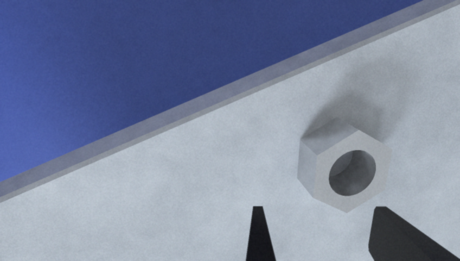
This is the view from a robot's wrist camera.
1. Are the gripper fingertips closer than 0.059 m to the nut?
no
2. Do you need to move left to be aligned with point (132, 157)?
yes
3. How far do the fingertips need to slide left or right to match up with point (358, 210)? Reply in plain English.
The arm's lateral step to align the jaws with point (358, 210) is 0.049 m right.
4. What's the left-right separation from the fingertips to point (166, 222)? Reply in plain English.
Taken left-right from the claw, point (166, 222) is located 0.060 m left.
